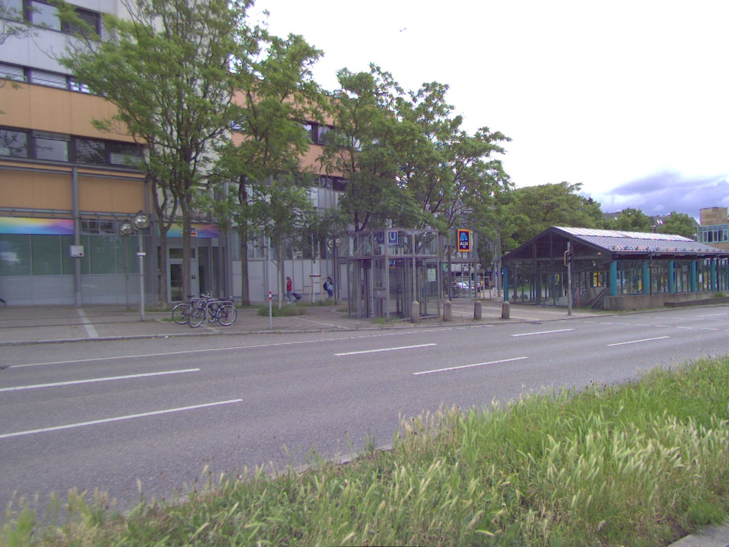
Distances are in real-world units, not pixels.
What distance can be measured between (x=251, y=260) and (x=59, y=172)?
10.8 meters

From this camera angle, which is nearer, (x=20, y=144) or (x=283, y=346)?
(x=283, y=346)

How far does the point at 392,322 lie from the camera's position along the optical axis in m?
16.2

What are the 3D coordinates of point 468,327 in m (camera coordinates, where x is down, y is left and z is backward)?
(1.77, -3.58, -15.18)

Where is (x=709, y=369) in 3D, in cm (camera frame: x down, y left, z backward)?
(120, -450, -565)

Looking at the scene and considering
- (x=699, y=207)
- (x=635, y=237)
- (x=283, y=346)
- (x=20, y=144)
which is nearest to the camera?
(x=283, y=346)

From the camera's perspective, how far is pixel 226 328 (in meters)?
14.7

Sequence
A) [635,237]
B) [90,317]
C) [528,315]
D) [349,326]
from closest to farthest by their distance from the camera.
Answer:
[349,326] < [90,317] < [528,315] < [635,237]

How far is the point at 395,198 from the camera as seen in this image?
795 inches

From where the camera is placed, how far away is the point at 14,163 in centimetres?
2270

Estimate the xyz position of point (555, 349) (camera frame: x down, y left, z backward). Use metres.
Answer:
(1.62, -4.20, -9.69)

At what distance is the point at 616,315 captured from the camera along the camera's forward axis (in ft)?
61.8

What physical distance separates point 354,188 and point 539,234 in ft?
39.4

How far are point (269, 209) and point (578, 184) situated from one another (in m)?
28.5

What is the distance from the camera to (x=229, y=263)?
28.2 metres

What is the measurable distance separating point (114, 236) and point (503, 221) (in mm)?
24339

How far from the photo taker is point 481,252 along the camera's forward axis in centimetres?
3469

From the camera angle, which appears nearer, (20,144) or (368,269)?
(368,269)

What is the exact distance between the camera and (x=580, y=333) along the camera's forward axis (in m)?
12.5

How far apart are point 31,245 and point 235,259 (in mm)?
10117

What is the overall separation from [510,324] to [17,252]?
77.0 ft

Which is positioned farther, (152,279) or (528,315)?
(152,279)

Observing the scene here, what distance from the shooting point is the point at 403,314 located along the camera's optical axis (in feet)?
57.9
